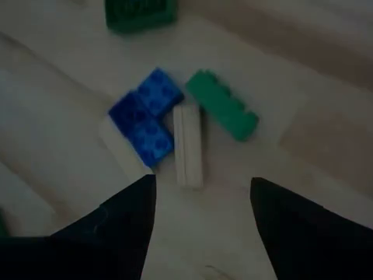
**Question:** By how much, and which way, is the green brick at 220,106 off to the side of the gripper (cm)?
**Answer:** right by 1.9 centimeters

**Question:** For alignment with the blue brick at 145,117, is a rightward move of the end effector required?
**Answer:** no

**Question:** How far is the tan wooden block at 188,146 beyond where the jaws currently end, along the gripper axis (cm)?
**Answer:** 11.6 centimeters

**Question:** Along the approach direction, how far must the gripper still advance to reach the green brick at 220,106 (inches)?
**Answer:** 3.9 inches

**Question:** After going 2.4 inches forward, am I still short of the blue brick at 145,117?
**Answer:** yes

